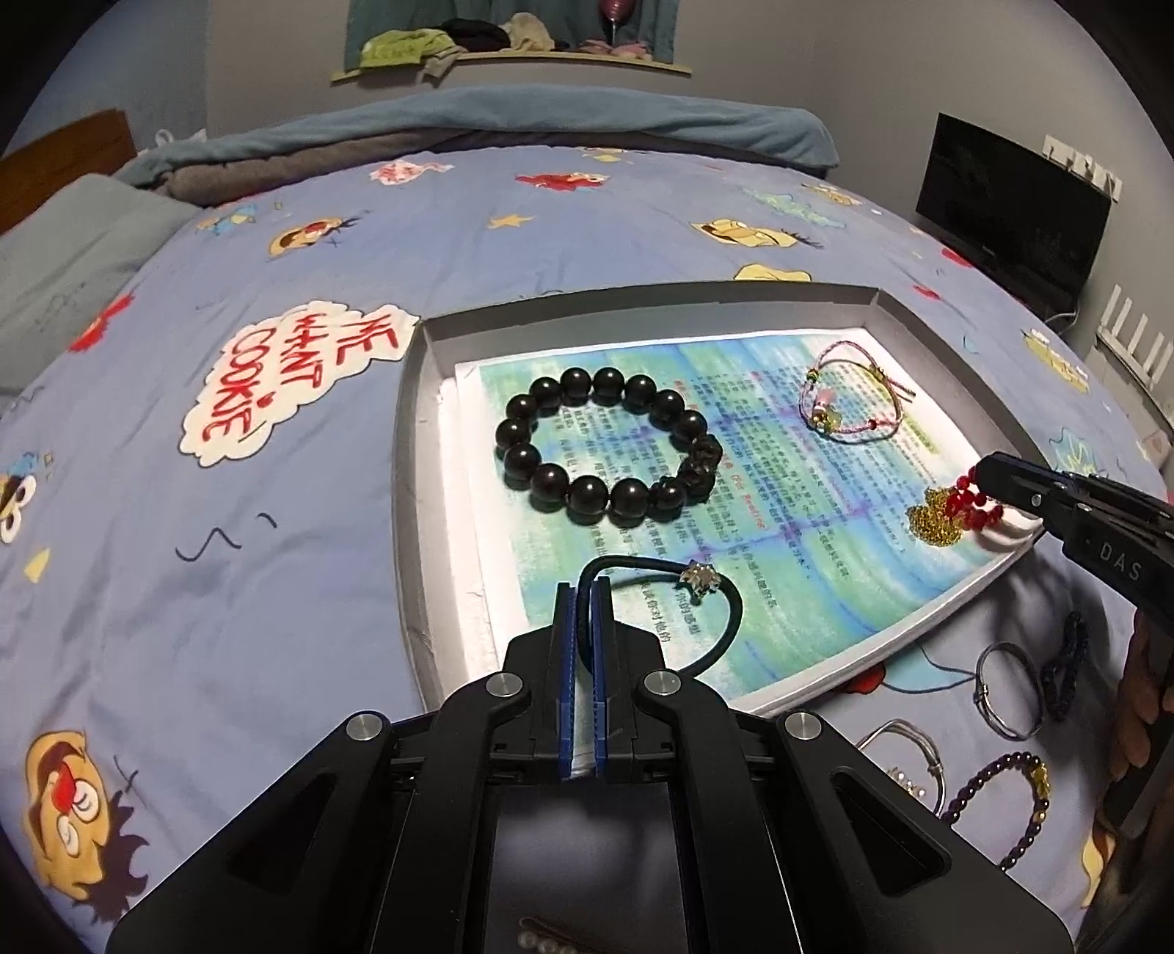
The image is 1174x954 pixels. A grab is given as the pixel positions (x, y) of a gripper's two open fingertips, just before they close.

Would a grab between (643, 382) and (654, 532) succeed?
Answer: Yes

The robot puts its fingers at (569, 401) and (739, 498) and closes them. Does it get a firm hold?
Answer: No

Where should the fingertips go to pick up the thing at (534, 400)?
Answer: [[475, 440], [572, 450]]

